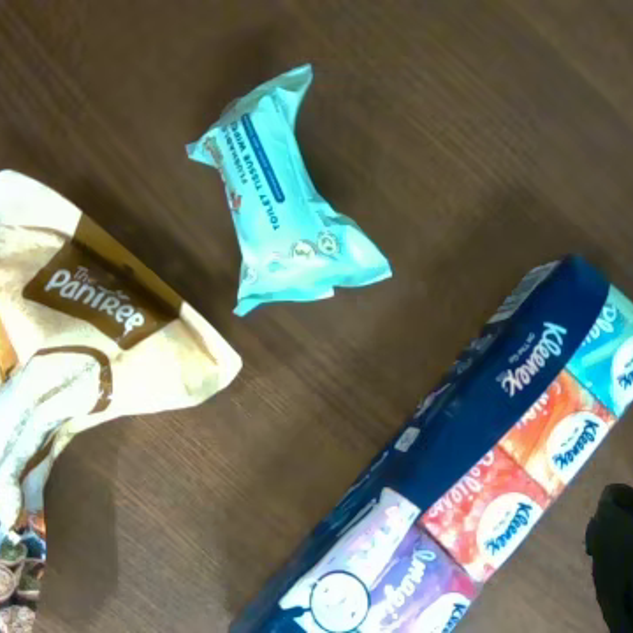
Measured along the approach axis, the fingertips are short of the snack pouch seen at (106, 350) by 16.5 centimetres.
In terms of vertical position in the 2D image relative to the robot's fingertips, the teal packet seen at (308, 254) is further up.
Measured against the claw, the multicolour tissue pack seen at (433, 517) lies right.
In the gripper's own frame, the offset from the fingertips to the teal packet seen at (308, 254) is 0.3 centimetres left, 2.5 centimetres down and 19.9 centimetres forward.
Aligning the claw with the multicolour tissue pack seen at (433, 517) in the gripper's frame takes 5.6 centimetres right and 13.0 centimetres down.
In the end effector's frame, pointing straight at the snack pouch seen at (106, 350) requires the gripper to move down.
